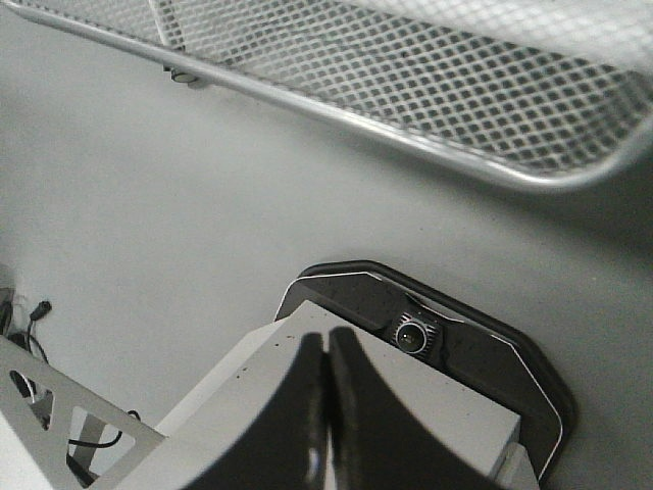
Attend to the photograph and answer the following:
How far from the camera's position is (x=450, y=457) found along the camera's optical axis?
66mm

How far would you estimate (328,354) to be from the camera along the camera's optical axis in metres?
0.099

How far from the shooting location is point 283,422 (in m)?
0.076

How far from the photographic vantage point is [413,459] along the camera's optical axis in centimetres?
6.5

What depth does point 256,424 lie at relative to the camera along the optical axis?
0.077 metres

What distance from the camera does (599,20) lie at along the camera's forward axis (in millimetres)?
209

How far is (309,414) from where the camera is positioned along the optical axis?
7.9 centimetres

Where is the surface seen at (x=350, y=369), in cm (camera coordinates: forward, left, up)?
(9.3, -0.5, -2.5)

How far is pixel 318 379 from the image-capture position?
90mm

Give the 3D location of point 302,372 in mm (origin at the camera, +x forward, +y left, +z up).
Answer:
(92, 4, -25)

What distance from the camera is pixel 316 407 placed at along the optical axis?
81 millimetres

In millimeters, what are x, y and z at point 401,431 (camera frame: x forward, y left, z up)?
(73, -11, -29)
